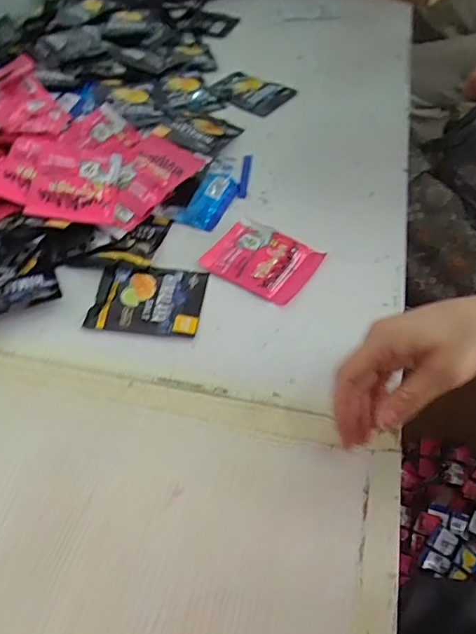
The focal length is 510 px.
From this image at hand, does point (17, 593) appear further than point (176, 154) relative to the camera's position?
No

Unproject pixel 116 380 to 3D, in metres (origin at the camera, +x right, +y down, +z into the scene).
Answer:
(-0.107, 0.056, 0.447)

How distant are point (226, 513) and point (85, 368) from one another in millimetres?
179

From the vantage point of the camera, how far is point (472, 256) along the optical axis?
75.9 centimetres

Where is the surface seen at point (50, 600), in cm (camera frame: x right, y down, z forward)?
(-12.4, 18.8, 33.9)

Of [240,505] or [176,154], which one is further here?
[176,154]

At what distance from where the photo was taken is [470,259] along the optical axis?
2.504 ft

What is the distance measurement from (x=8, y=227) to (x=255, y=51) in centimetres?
69.7

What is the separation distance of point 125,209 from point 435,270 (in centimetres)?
49.3

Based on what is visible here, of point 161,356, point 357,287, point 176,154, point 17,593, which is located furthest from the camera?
point 176,154

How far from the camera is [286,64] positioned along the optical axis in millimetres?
948

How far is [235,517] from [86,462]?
12.0 centimetres

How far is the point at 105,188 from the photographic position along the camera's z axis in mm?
567

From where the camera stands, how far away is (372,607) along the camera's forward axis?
1.096 ft

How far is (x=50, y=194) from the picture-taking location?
0.542m

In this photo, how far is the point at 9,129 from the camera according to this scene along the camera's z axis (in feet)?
1.949

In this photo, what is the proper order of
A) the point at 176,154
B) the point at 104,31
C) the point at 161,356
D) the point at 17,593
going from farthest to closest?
the point at 104,31, the point at 176,154, the point at 161,356, the point at 17,593

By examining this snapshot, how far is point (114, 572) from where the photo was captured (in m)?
0.346

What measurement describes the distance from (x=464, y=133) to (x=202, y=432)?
2.156 feet

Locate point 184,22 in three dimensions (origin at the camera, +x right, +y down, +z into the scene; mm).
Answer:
(-100, -551, 959)

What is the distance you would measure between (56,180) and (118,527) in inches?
14.62

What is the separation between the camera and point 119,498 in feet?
1.227
